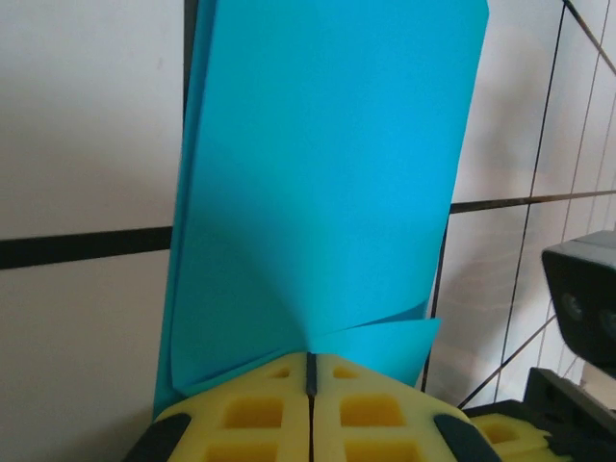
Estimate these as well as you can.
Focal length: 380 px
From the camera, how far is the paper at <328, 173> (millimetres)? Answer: 89 mm
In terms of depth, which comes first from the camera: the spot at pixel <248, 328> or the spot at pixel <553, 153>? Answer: The spot at pixel <248, 328>
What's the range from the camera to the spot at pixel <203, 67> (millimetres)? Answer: 63 mm
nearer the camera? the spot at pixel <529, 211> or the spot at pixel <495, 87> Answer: The spot at pixel <495, 87>
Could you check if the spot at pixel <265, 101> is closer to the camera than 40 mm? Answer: No
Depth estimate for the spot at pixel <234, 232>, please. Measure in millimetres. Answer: 74 mm
